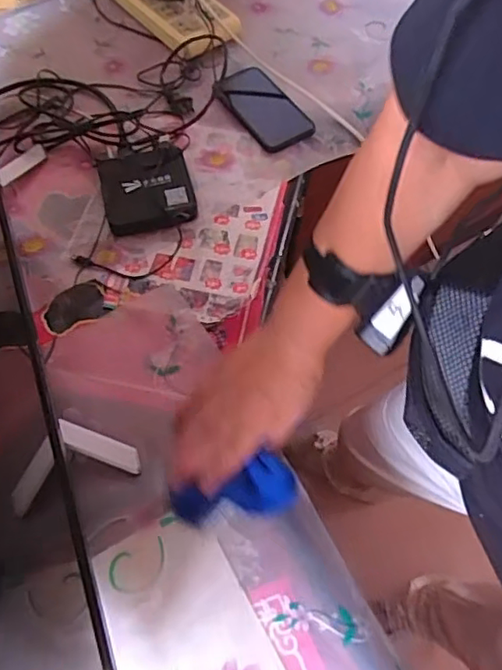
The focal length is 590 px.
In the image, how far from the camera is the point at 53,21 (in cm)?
78.4

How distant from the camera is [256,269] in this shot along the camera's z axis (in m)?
0.626

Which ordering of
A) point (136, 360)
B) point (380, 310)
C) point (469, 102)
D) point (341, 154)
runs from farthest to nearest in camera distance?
1. point (341, 154)
2. point (136, 360)
3. point (380, 310)
4. point (469, 102)

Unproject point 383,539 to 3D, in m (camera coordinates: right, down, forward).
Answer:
(0.255, 0.393, 1.187)

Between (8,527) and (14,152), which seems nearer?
(8,527)

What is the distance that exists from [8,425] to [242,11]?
0.637 meters

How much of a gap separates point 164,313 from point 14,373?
157mm

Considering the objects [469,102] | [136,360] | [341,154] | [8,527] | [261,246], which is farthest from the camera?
[341,154]

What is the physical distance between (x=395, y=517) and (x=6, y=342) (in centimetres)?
88.4

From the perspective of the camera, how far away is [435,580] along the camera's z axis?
3.453 ft

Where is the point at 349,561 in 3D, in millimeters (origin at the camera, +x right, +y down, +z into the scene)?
(186, 426, 1162)

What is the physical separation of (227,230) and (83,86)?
0.942 feet

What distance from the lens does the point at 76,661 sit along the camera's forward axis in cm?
46.0

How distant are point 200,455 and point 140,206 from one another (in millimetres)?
282

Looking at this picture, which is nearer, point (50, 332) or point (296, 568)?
point (296, 568)

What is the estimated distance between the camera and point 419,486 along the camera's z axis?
68.0 centimetres

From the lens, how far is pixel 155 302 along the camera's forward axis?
1.987 feet

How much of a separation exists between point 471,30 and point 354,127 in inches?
20.28

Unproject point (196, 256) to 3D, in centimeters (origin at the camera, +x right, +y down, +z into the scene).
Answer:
(-5.9, -8.7, 63.7)

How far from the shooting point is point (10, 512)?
518 mm

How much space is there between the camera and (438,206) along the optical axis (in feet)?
1.342

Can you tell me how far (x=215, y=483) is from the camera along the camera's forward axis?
0.507 metres

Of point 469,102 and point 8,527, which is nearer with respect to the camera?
point 469,102
